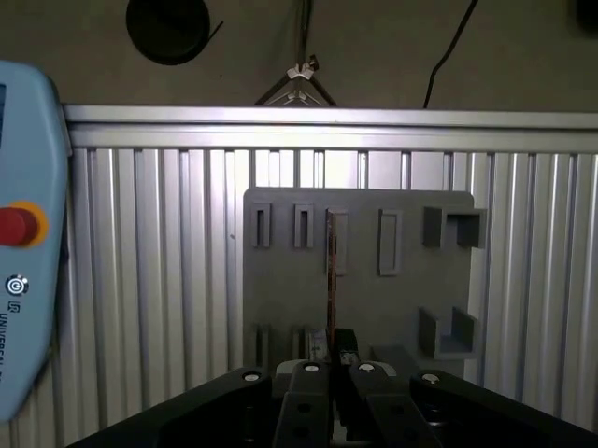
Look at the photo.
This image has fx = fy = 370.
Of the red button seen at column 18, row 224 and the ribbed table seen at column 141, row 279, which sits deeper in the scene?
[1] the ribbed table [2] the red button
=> 1
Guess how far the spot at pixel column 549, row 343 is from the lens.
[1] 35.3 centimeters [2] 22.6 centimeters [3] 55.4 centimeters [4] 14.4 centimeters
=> 1
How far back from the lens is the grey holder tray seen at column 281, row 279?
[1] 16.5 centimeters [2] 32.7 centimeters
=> 2
